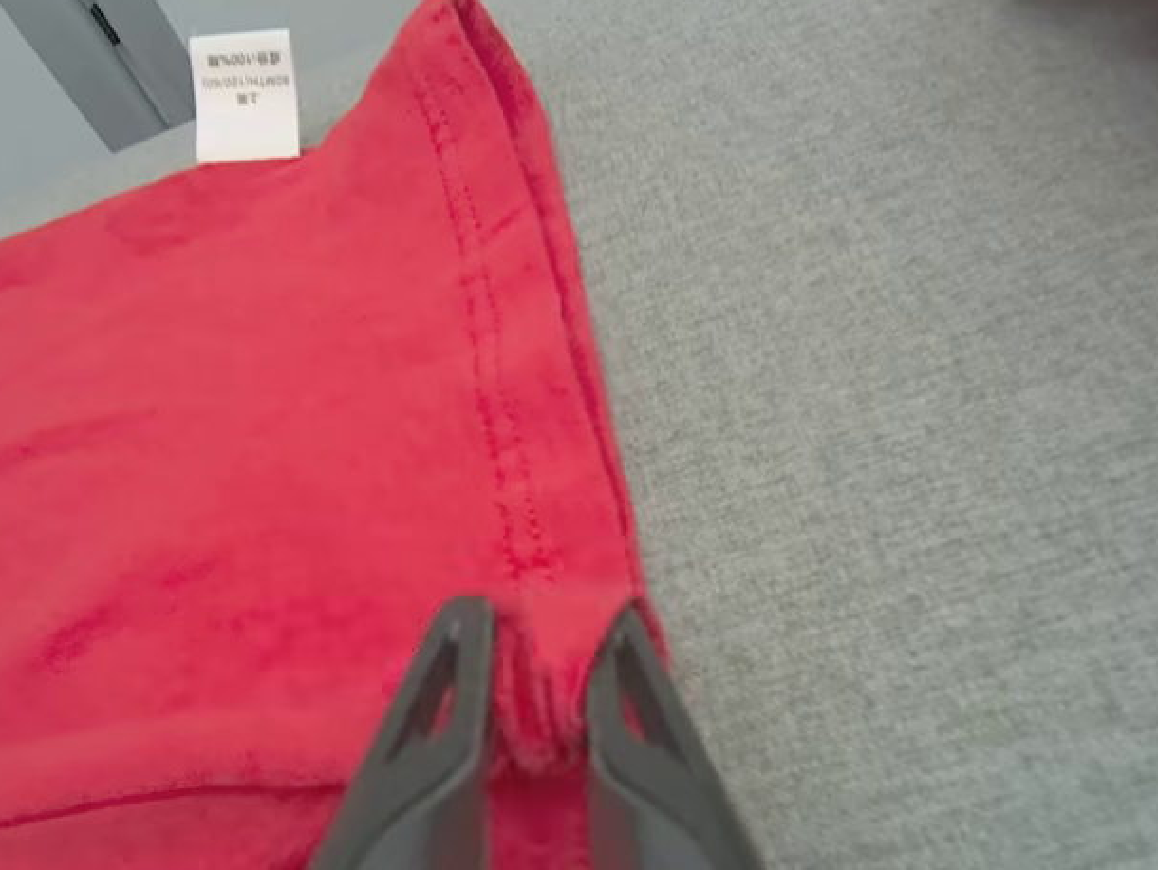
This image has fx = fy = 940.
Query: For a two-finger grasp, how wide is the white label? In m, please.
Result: 0.025m.
